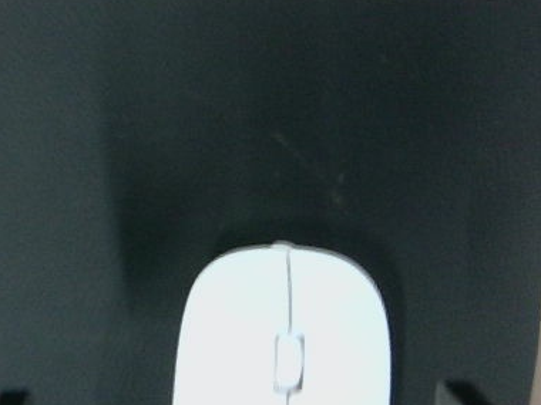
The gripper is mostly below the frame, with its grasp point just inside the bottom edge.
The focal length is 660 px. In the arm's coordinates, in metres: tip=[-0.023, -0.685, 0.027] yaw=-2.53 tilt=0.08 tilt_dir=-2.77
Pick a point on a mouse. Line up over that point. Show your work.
Mouse: at (282, 390)
Spot straight below the gripper: (227, 390)
Error right in the image ≈ 0.014 m
Error up in the image ≈ 0.000 m
Image right, in the arm's axes = (cos(yaw), sin(yaw)) = (cos(-2.53), sin(-2.53)) = (-0.819, -0.574)
Image up, in the arm's axes = (-sin(yaw), cos(yaw)) = (0.574, -0.819)
Move = error right * image right + error up * image up = 0.014 * (-0.819, -0.574) + 0.000 * (0.574, -0.819) = (-0.011, -0.008) m
Goal = tip + move = (-0.023, -0.685) + (-0.011, -0.008) = (-0.034, -0.693) m
Distance to move = sqrt((-0.011)^2 + (-0.008)^2) = 0.014 m
Already lined up (within 0.02 m)? 0.014 < 0.02, so yes
